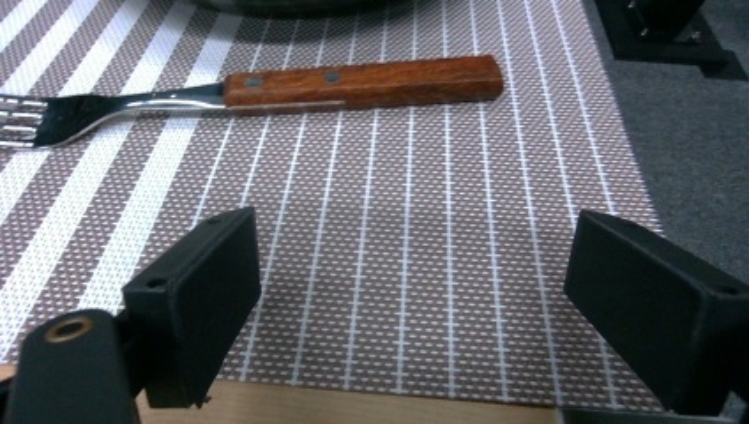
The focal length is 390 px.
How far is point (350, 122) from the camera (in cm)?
13.8
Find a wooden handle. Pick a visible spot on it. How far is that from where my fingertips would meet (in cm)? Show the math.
Where the fingertips would meet: pixel (404, 234), depth ≈ 11.2 cm
Wooden handle: pixel (391, 83), depth ≈ 13.7 cm
Forward = object depth − fingertip depth = 13.7 − 11.2 = 2.5 cm
Right of the fingertips ≈ -0.3 cm
Down from the fingertips ≈ -5.2 cm
Distance = √(forward² + right² + down²) = √(2.5² + (-0.3)² + (-5.2)²) = 5.8 cm
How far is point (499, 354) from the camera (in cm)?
9.9
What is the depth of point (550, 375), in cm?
9.6
